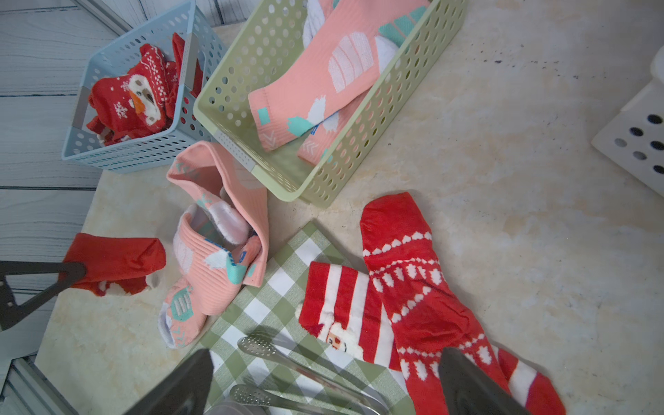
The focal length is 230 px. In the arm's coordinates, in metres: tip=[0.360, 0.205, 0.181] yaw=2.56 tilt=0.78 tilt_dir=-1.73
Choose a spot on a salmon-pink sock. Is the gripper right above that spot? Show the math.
Salmon-pink sock: at (335, 71)
Where the gripper would land: (385, 312)
Gap right in the picture ≈ -0.040 m
Gap up in the picture ≈ 0.248 m
Picture right, in the arm's axes = (cos(yaw), sin(yaw)) = (cos(2.56), sin(2.56)) = (-0.836, 0.549)
Picture up, in the arm's axes = (-sin(yaw), cos(yaw)) = (-0.549, -0.836)
Move = gap right × picture right + gap up × picture up = -0.040 × (-0.836, 0.549) + 0.248 × (-0.549, -0.836) = (-0.103, -0.229) m
Target = tip + move = (0.360, 0.205) + (-0.103, -0.229) = (0.257, -0.024) m
Distance to move = √((-0.103)² + (-0.229)²) = 0.251 m
Lined up (within 0.02 m)? 0.251 ≥ 0.02, so no
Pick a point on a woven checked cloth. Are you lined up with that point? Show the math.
Woven checked cloth: at (261, 310)
Where the gripper would land: (385, 312)
Gap right in the picture ≈ -0.148 m
Gap up in the picture ≈ -0.006 m
Picture right, in the arm's axes = (cos(yaw), sin(yaw)) = (cos(2.56), sin(2.56)) = (-0.836, 0.549)
Picture up, in the arm's axes = (-sin(yaw), cos(yaw)) = (-0.549, -0.836)
Move = gap right × picture right + gap up × picture up = -0.148 × (-0.836, 0.549) + (-0.006) × (-0.549, -0.836) = (0.127, -0.076) m
Target = tip + move = (0.360, 0.205) + (0.127, -0.076) = (0.487, 0.129) m
Distance to move = √(0.127² + (-0.076)²) = 0.148 m
Lined up (within 0.02 m)? 0.148 ≥ 0.02, so no
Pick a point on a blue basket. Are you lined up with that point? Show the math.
Blue basket: at (148, 151)
Where the gripper would land: (385, 312)
Gap right in the picture ≈ -0.360 m
Gap up in the picture ≈ 0.212 m
Picture right, in the arm's axes = (cos(yaw), sin(yaw)) = (cos(2.56), sin(2.56)) = (-0.836, 0.549)
Picture up, in the arm's axes = (-sin(yaw), cos(yaw)) = (-0.549, -0.836)
Move = gap right × picture right + gap up × picture up = -0.360 × (-0.836, 0.549) + 0.212 × (-0.549, -0.836) = (0.185, -0.375) m
Target = tip + move = (0.360, 0.205) + (0.185, -0.375) = (0.545, -0.170) m
Distance to move = √(0.185² + (-0.375)²) = 0.418 m
Lined up (within 0.02 m)? 0.418 ≥ 0.02, so no
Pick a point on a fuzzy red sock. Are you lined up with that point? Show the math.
Fuzzy red sock: at (118, 261)
Where the gripper would land: (385, 312)
Gap right in the picture ≈ -0.325 m
Gap up in the picture ≈ 0.047 m
Picture right, in the arm's axes = (cos(yaw), sin(yaw)) = (cos(2.56), sin(2.56)) = (-0.836, 0.549)
Picture up, in the arm's axes = (-sin(yaw), cos(yaw)) = (-0.549, -0.836)
Move = gap right × picture right + gap up × picture up = -0.325 × (-0.836, 0.549) + 0.047 × (-0.549, -0.836) = (0.246, -0.218) m
Target = tip + move = (0.360, 0.205) + (0.246, -0.218) = (0.606, -0.013) m
Distance to move = √(0.246² + (-0.218)²) = 0.329 m
Lined up (within 0.02 m)? 0.329 ≥ 0.02, so no
